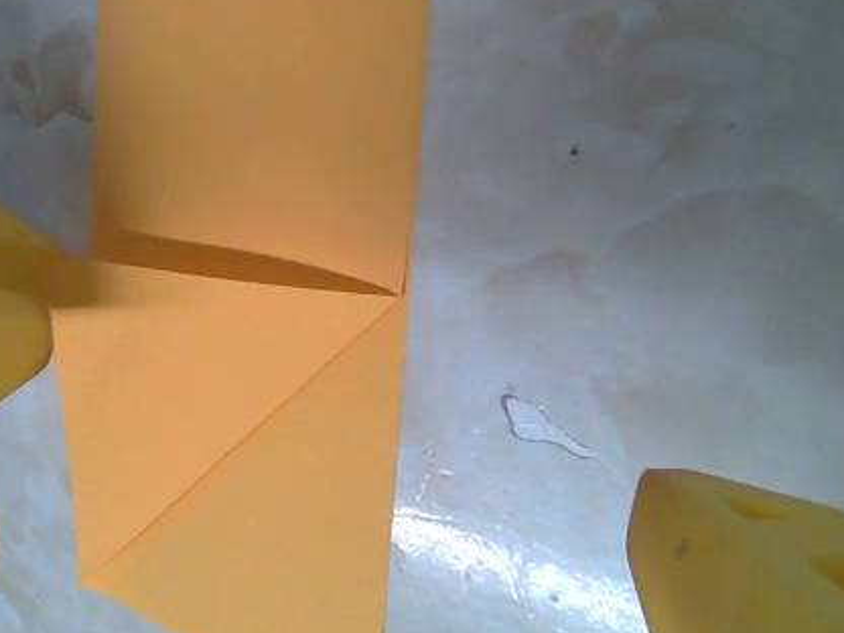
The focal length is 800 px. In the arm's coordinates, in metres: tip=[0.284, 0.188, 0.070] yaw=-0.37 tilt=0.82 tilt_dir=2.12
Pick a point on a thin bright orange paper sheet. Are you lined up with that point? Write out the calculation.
Thin bright orange paper sheet: at (234, 317)
Where the gripper would land, going straight down: (534, 412)
Gap right in the image ≈ -0.072 m
Gap up in the image ≈ 0.011 m
Image right, in the arm's axes = (cos(yaw), sin(yaw)) = (cos(-0.37), sin(-0.37)) = (0.932, -0.362)
Image up, in the arm's axes = (-sin(yaw), cos(yaw)) = (0.362, 0.932)
Move = gap right · image right + gap up · image up = -0.072 · (0.932, -0.362) + 0.011 · (0.362, 0.932) = (-0.063, 0.036) m
Goal = tip + move = (0.284, 0.188) + (-0.063, 0.036) = (0.221, 0.224) m
Distance to move = √((-0.063)² + 0.036²) = 0.073 m
Lined up (within 0.02 m)? 0.073 ≥ 0.02, so no
